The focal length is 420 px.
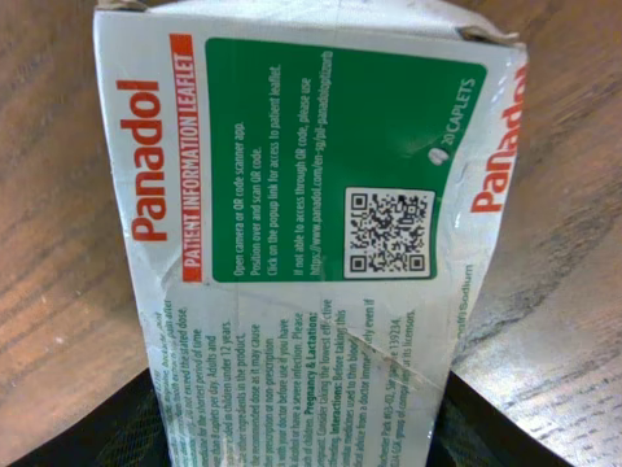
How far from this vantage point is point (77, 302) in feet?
0.324

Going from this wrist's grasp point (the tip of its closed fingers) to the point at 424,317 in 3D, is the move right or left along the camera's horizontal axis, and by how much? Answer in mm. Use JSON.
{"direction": "right", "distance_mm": 21}

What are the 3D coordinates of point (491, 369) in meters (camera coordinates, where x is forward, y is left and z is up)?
(0.096, -0.041, -0.031)

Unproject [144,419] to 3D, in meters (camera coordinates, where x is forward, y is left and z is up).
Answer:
(0.069, 0.028, -0.031)

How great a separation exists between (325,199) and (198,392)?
3.6 cm

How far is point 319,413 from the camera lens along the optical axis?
68mm

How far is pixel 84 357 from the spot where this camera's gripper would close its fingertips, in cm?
5.5

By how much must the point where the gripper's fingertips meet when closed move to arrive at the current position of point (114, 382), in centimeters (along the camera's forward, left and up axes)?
(1.1, 4.7, -0.4)

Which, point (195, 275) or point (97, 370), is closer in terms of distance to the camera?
point (195, 275)

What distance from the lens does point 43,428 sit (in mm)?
114

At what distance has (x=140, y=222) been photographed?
0.058m

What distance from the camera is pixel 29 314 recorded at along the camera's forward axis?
0.331 feet

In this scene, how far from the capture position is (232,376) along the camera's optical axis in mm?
65

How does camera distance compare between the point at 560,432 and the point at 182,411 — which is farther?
the point at 560,432

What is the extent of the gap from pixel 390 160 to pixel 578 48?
0.141 ft

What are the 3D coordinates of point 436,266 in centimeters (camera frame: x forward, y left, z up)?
(6.4, -1.9, -0.5)

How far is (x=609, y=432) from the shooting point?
0.328 feet

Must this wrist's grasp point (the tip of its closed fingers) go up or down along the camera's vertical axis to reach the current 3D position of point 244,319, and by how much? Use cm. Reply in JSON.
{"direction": "up", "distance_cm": 2.2}

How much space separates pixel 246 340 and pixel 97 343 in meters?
0.059

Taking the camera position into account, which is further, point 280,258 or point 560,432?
point 560,432

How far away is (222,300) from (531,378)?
2.98 inches

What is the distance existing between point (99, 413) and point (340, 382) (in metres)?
0.038

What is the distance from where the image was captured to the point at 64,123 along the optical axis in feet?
0.275

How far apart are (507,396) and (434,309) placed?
50mm

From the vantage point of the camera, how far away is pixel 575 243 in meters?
0.085
